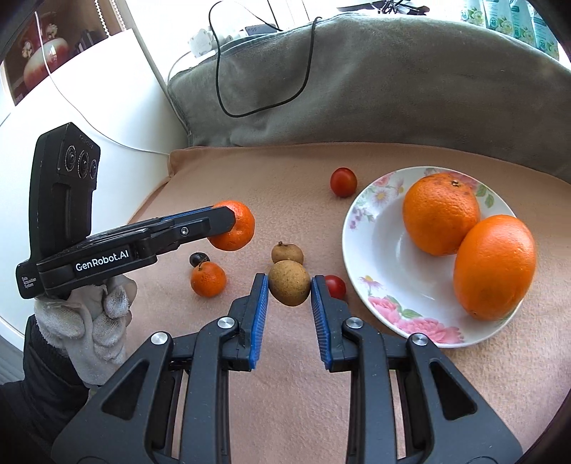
### If air were blown at the grey cushion at pixel (403, 79) from the outside inward toward the photo's middle, which way would the grey cushion at pixel (403, 79) be pushed, left or right?
Left.

### If pixels are streamed from the bottom row upward, does the cherry tomato at pixel (343, 179) arrive before the small brown fruit at pixel (288, 277)?
No.

